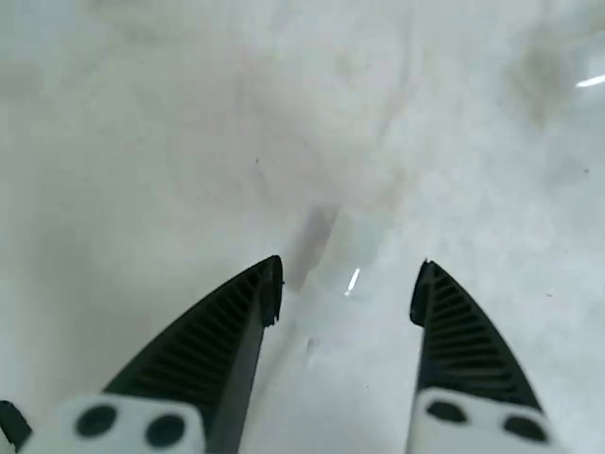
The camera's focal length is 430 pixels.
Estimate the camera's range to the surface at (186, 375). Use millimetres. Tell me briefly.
The camera is 89 mm from the surface at (186, 375).

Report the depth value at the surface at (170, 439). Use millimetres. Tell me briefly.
Close to 72 mm.

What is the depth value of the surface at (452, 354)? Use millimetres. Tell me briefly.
Its depth is about 94 mm.

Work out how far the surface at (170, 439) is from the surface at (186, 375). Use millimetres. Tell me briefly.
Around 18 mm, point to point.

